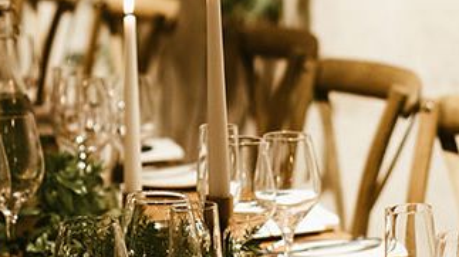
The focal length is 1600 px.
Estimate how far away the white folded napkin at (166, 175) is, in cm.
287.7
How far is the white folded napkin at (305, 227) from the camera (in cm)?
250.8
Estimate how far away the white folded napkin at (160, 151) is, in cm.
309.0
